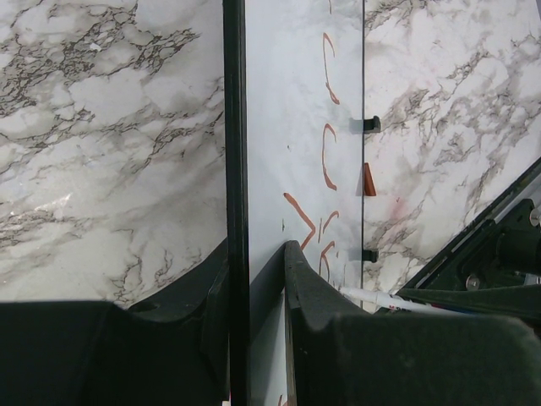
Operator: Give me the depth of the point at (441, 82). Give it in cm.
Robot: 45.2 cm
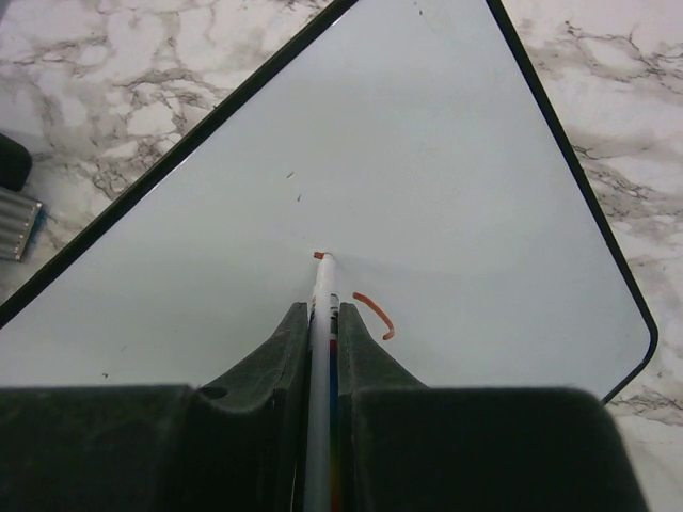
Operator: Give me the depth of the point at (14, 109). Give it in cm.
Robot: 47.7 cm
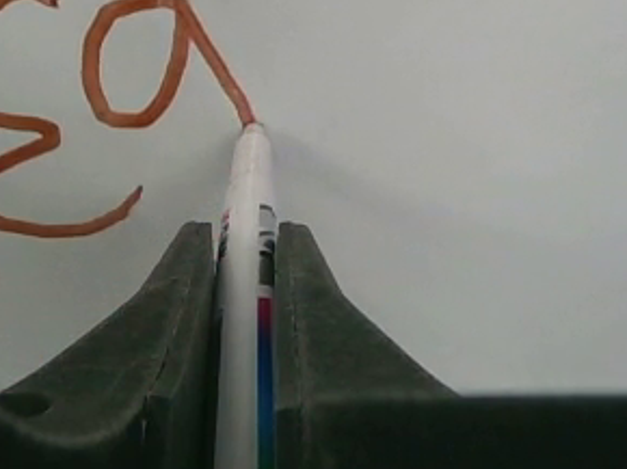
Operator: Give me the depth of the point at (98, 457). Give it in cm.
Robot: 5.1 cm
